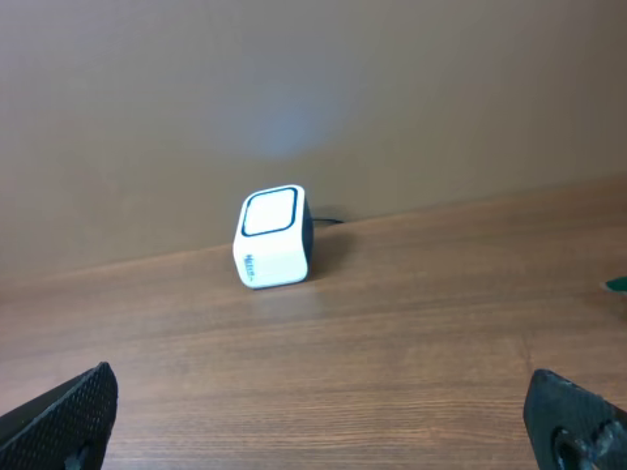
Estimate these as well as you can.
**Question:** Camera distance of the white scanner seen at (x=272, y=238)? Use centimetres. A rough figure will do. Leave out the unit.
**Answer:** 51

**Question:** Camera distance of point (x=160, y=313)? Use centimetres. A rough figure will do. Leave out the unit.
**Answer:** 54

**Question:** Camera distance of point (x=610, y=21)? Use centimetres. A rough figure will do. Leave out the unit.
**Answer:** 47

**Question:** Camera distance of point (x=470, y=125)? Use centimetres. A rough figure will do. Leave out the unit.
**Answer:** 55

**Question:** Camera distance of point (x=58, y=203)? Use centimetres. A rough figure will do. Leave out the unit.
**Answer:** 71

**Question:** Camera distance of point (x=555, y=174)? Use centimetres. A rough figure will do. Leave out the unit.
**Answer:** 56

